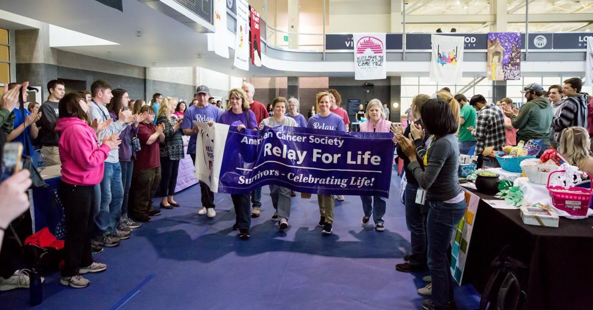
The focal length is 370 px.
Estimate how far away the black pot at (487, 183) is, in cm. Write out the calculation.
Endpoints: (474, 183), (499, 183)
Actual span ≈ 20.2 cm
Span in the image = 499 − 474 = 25 px
Depth = focal length × actual span ÷ span in the image = 370 × 20.2 ÷ 25 = 299.0 cm
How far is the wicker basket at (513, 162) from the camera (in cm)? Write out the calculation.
Endpoints: (495, 156), (536, 158)
Actual span ≈ 39.1 cm
Span in the image = √((536 − 495)² + (158 − 156)²) = 41 px
Depth = focal length × actual span ÷ span in the image = 370 × 39.1 ÷ 41 = 352.9 cm
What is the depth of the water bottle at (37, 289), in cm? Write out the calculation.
Endpoints: (35, 269), (34, 306)
Actual span ≈ 27.5 cm
Span in the image = √((35 − 34)² + (306 − 269)²) = 37 px
Depth = focal length × actual span ÷ span in the image = 370 × 27.5 ÷ 37 = 275.0 cm
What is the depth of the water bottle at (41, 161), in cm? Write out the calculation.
Endpoints: (40, 152), (40, 173)
Actual span ≈ 23.9 cm
Span in the image = 173 − 152 = 21 px
Depth = focal length × actual span ÷ span in the image = 370 × 23.9 ÷ 21 = 421.1 cm
